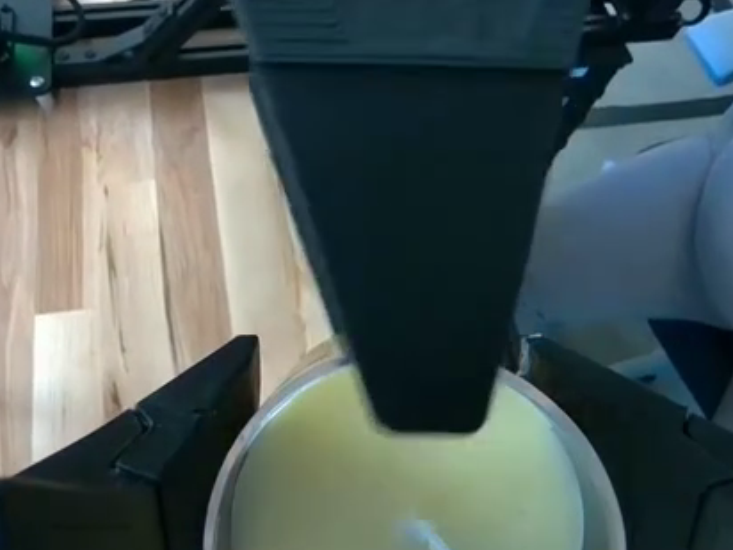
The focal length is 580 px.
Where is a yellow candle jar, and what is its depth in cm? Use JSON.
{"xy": [410, 502], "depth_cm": 6.8}
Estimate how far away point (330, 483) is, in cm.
6.9
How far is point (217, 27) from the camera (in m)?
0.51
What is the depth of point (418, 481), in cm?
6.8
